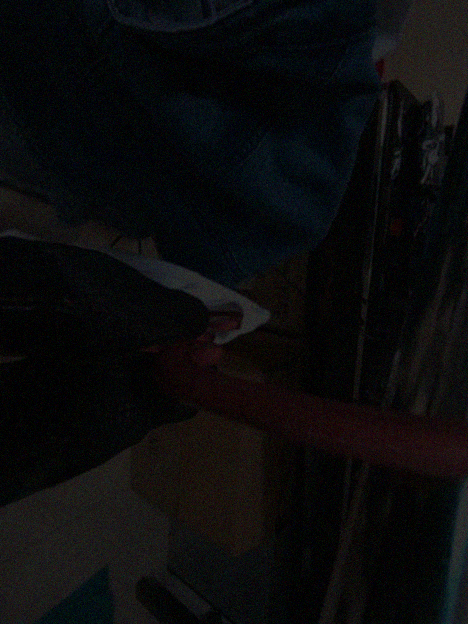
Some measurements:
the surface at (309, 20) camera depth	7 in.
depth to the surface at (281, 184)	10 in.
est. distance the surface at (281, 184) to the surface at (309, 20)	4 in.
